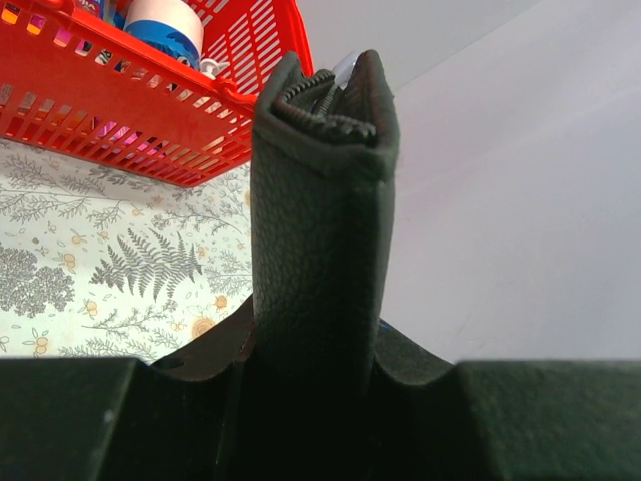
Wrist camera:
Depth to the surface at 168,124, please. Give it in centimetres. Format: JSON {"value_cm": 43.1}
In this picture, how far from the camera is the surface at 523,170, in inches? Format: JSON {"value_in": 27.2}
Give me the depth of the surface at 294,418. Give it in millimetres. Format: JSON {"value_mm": 82}
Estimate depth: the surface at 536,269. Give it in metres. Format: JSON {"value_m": 0.653}
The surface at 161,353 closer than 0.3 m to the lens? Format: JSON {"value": false}
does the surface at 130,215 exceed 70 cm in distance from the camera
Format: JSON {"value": false}
